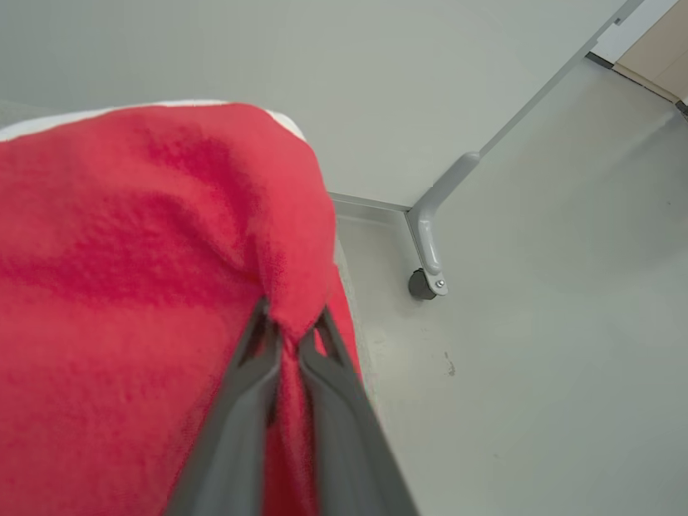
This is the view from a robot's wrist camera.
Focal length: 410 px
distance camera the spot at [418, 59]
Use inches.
24.1 in
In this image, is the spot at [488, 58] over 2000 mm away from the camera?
no
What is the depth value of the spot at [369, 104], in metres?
0.656 m
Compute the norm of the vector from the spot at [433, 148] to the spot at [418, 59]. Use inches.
7.6 in
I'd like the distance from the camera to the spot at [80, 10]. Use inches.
16.7 in
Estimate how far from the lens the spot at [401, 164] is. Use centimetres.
79.1 cm
